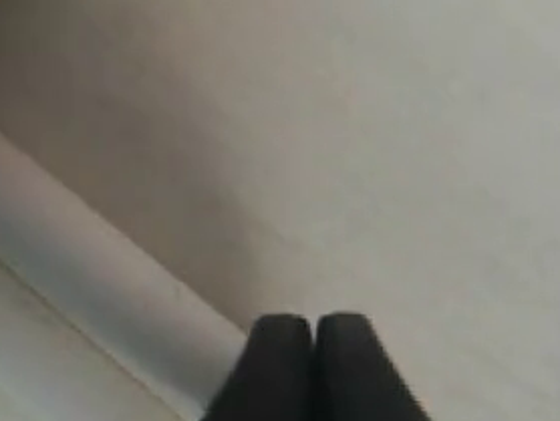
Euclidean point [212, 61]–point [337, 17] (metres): 0.020
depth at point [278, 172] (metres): 0.148
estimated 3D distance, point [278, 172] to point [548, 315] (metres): 0.043
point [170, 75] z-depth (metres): 0.152
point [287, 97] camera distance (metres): 0.148
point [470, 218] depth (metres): 0.141
